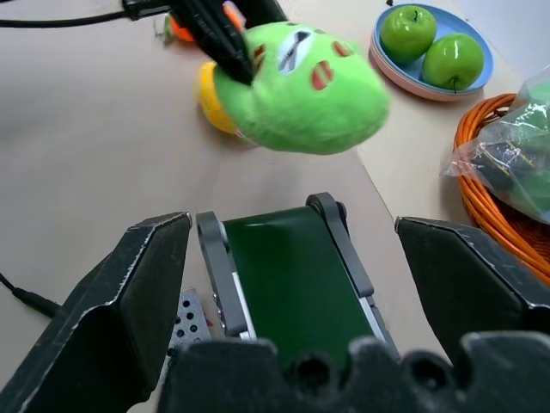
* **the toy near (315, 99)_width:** 8.0 centimetres.
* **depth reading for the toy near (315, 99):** 17.8 centimetres.
